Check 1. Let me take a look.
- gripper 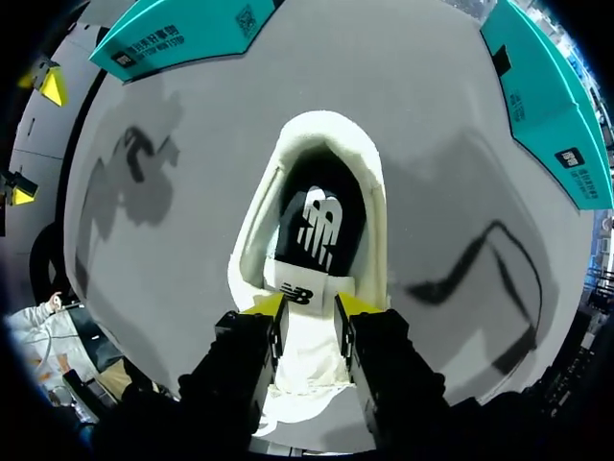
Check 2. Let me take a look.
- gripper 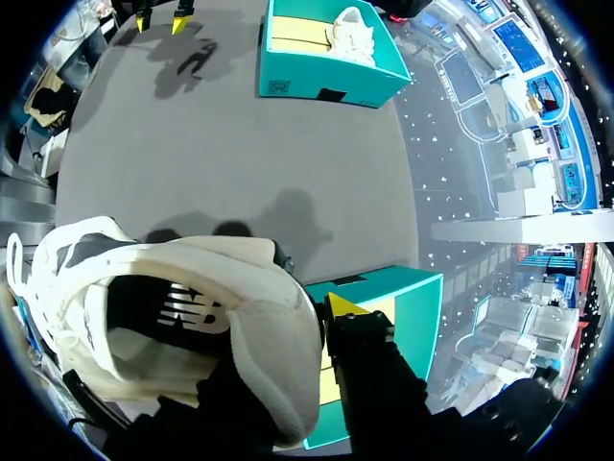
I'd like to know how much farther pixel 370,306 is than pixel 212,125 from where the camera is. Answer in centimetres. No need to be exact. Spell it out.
seven centimetres
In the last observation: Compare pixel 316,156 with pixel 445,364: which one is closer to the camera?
pixel 316,156
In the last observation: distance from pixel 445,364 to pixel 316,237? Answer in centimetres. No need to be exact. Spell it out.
seventy-seven centimetres
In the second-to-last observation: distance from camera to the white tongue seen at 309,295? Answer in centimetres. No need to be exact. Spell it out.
twelve centimetres
